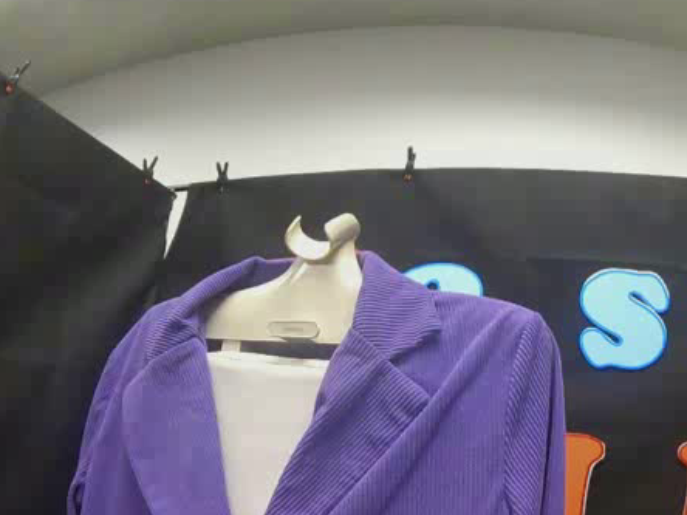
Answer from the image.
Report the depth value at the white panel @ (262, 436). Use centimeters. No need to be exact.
38 centimeters
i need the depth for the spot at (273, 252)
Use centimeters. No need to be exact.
129 centimeters
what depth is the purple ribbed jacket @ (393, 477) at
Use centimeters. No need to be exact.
32 centimeters
